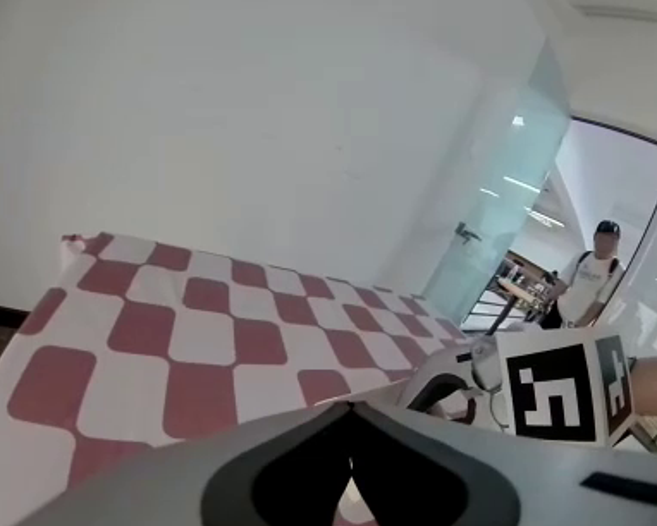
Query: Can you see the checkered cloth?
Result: yep
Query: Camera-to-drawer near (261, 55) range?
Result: I can't tell, because I don't see any drawer.
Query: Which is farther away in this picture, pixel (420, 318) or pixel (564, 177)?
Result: Pixel (564, 177) lies farther out.
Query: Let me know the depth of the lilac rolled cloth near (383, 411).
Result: This image doesn't seem to have a lilac rolled cloth in it.
